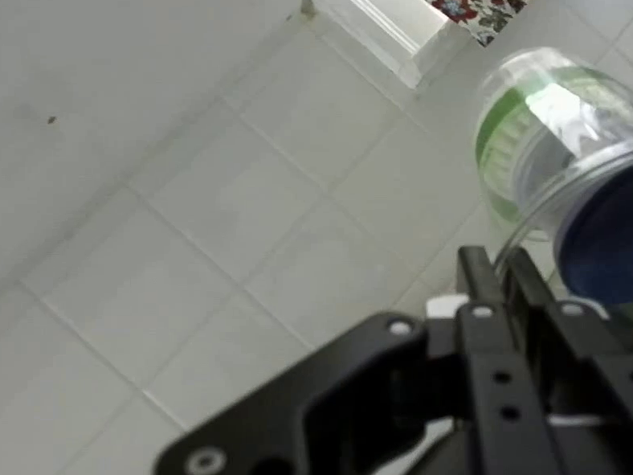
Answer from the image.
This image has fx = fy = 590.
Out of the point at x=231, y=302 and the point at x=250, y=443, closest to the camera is the point at x=250, y=443.
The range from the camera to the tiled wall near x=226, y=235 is 0.521 m.
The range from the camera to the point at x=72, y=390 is 0.487 m.
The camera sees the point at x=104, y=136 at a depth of 0.437 m.
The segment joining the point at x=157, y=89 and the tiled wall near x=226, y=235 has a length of 0.136 m.
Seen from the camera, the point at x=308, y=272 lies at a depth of 0.521 m.
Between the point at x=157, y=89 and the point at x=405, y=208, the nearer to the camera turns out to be the point at x=157, y=89.
